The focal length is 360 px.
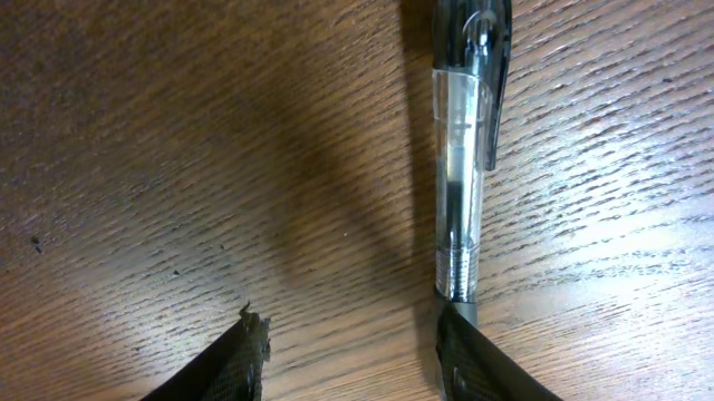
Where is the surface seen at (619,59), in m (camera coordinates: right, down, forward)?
(0.055, -0.029, 0.074)

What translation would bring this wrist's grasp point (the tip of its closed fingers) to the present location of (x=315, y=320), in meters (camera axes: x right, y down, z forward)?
(-0.012, 0.003, 0.017)

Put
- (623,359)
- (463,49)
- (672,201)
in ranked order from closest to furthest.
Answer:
(463,49), (672,201), (623,359)

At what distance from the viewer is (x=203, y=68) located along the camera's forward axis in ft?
0.253

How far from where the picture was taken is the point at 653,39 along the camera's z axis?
72mm

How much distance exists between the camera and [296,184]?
0.090 m

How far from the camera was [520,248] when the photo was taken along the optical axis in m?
0.097

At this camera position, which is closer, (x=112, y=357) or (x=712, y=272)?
(x=712, y=272)

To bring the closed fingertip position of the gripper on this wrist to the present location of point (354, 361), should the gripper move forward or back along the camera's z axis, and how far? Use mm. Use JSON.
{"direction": "forward", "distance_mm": 26}

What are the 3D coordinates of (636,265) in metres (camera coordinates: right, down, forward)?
(0.078, 0.018, 0.099)

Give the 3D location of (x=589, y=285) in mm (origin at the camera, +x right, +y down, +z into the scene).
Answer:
(68, 25, 103)

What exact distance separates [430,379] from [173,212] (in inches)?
3.87

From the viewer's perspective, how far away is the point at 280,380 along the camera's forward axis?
12.6cm

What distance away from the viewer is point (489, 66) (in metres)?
0.071

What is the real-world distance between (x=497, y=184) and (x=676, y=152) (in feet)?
0.134

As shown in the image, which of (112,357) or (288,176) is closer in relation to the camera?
(288,176)

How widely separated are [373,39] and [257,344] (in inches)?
2.98

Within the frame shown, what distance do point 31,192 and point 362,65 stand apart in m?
0.091

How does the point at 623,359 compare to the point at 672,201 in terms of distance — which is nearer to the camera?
the point at 672,201

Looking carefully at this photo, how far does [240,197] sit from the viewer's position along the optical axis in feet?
0.301

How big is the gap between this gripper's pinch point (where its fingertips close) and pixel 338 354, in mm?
30

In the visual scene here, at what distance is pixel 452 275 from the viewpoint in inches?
3.78

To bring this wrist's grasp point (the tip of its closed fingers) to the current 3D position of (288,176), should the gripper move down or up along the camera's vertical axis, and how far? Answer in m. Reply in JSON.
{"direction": "up", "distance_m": 0.040}

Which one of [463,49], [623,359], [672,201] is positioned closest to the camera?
[463,49]

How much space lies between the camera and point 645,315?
0.353ft

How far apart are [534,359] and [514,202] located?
0.203 feet
